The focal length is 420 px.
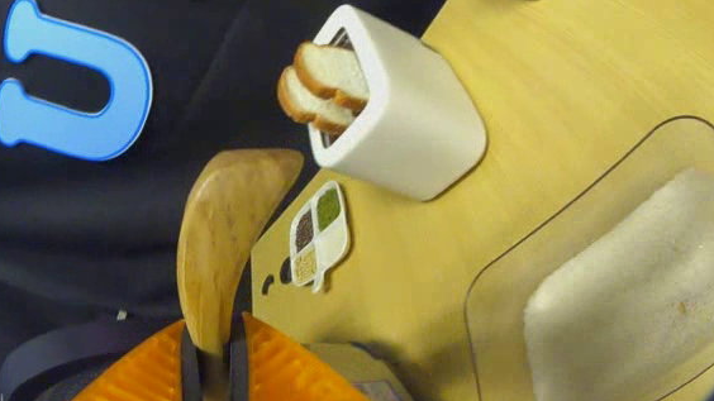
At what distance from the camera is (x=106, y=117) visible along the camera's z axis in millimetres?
618

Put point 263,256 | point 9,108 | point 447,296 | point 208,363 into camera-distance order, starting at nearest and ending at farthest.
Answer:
point 208,363 < point 447,296 < point 9,108 < point 263,256

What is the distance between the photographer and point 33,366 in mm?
191

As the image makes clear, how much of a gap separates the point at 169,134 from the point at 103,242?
0.31m

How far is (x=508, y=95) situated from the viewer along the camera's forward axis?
43.2 cm

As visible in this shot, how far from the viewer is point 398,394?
0.33 m

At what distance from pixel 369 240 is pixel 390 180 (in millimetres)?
173

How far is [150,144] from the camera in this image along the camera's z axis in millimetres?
688

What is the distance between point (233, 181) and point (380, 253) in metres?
0.46

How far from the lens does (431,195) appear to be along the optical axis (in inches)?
18.72

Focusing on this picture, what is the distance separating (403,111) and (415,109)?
13 mm

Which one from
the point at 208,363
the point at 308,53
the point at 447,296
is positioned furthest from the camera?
the point at 447,296

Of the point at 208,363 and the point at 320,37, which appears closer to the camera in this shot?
the point at 208,363

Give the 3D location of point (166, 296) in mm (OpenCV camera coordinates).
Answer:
(-430, 275, 878)

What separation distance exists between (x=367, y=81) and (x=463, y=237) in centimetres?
21.4

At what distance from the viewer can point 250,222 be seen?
0.11 metres

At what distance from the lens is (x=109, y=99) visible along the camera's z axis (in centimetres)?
59.9

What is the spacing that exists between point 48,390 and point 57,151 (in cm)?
61.1

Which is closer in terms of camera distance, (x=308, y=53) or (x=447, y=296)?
(x=308, y=53)

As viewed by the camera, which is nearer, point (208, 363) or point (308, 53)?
point (208, 363)

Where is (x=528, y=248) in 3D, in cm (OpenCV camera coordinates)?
(16.9, 5.6, 37.1)

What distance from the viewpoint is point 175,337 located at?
4.72 inches

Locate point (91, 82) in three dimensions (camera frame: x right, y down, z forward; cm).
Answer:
(-44.8, -22.7, 56.7)
